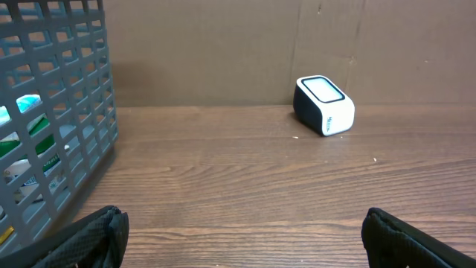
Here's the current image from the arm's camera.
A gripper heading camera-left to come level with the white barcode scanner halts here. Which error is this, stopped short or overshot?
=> overshot
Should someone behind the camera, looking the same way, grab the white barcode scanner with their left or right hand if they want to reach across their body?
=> left
